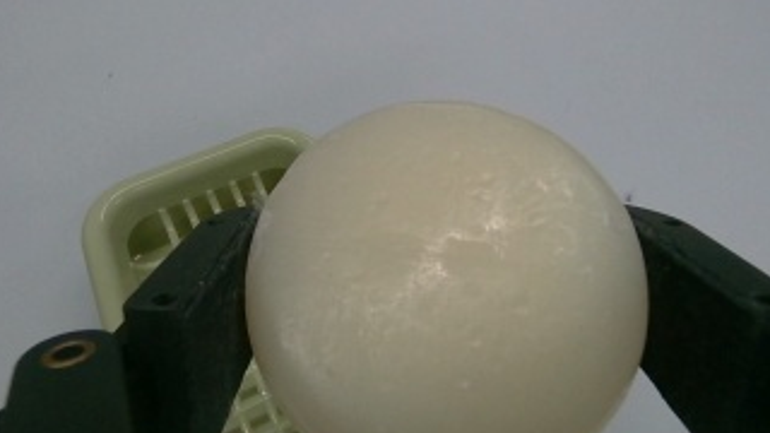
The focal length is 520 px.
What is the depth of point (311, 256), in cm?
7.7
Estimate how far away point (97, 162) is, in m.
0.219
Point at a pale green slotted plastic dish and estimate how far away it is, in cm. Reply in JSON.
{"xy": [145, 215], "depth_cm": 18.1}
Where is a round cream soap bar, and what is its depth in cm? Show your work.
Position in the image: (446, 275)
Edges: (246, 300), (646, 300)
Apparent size = 646 - 246 = 400 px
Real size: about 6.0 cm
Distance from the camera = focal length * real size / apparent size = 520 * 6.0 / 400 = 7.8 cm
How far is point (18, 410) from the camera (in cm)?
5.6
